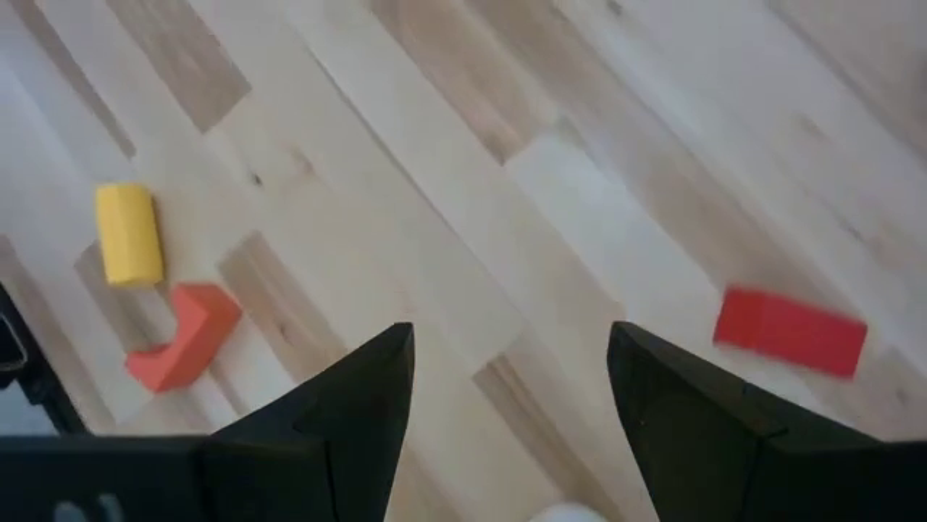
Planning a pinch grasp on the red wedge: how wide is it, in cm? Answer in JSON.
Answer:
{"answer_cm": 3.1}
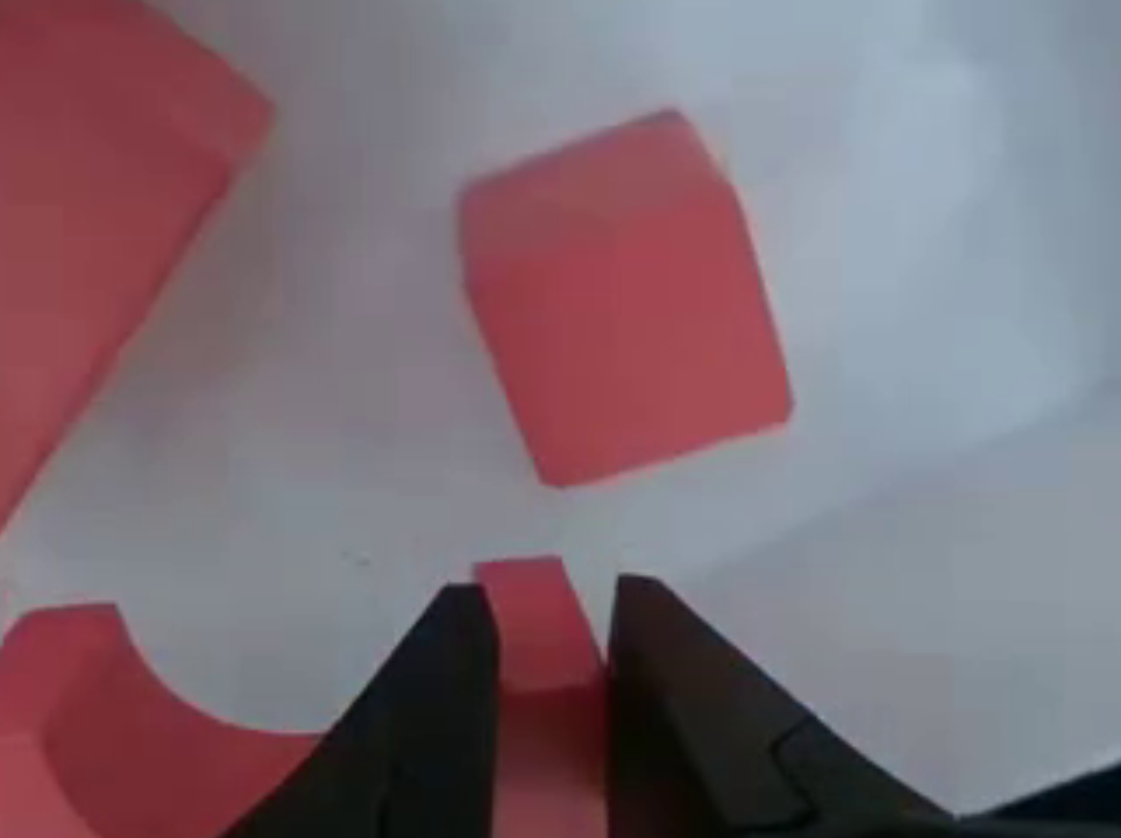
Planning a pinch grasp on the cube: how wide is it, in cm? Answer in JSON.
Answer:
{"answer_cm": 3.1}
